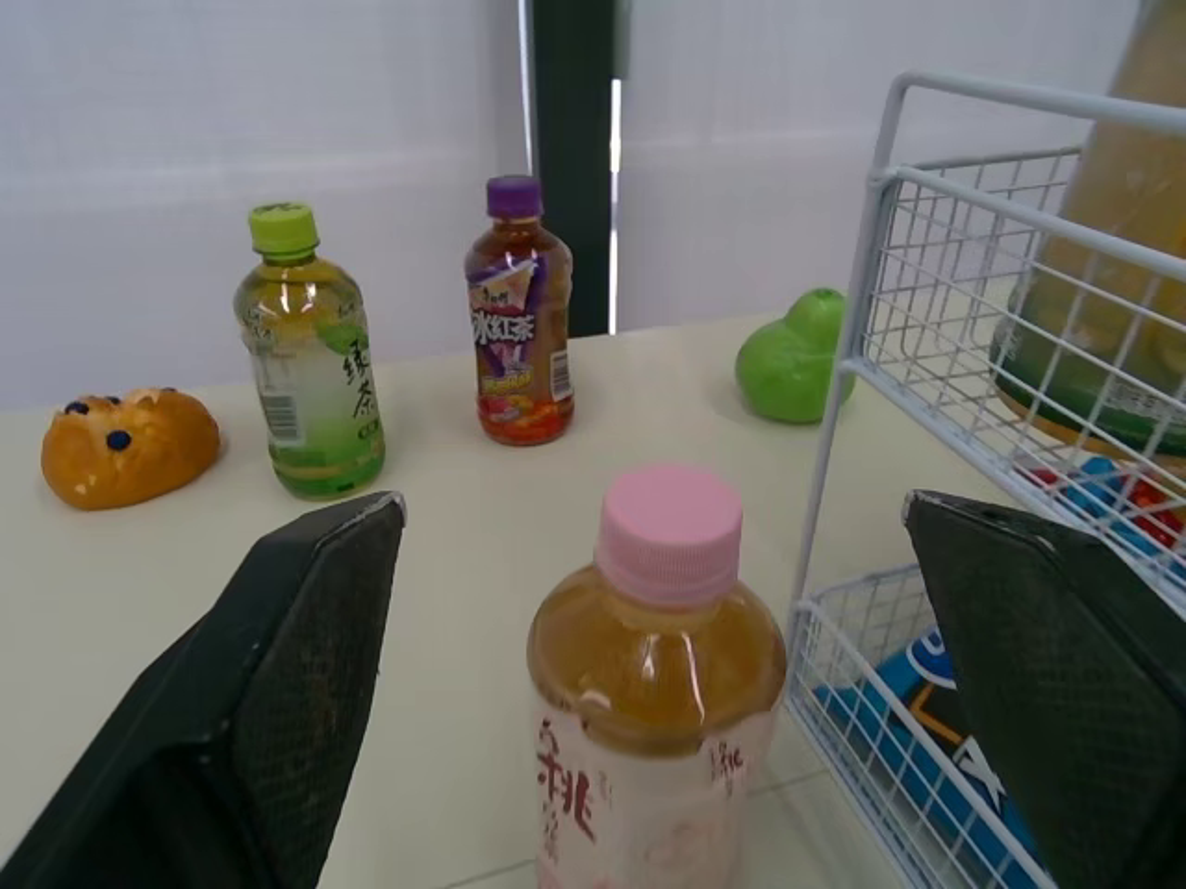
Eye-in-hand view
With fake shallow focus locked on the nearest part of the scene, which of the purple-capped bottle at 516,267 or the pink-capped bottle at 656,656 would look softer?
the purple-capped bottle
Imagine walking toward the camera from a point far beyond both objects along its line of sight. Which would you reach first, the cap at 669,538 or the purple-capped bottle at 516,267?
the purple-capped bottle
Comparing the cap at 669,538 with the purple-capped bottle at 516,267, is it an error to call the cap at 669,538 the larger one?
yes
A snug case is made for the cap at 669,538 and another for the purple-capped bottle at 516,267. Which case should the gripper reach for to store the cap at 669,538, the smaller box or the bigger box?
the smaller box
